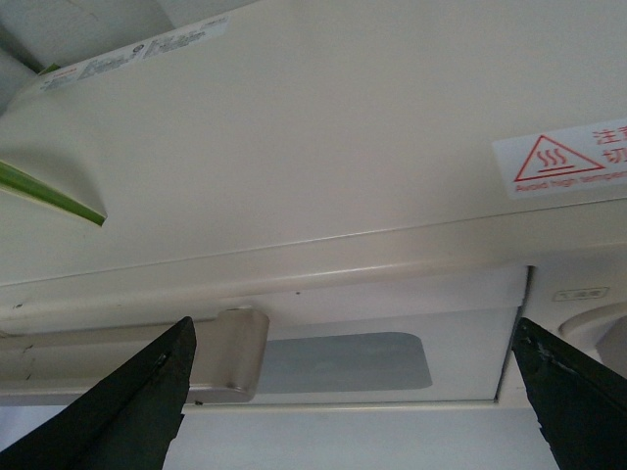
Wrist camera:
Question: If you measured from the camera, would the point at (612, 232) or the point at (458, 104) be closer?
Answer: point at (612, 232)

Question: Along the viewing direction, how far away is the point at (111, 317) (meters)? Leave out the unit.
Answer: 0.134

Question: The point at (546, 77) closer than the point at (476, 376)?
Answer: yes

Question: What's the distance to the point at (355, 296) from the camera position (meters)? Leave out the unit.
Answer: 0.114

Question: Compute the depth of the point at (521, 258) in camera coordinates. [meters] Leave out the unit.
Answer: 0.095

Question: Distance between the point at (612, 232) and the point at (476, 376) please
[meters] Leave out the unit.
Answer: 0.114

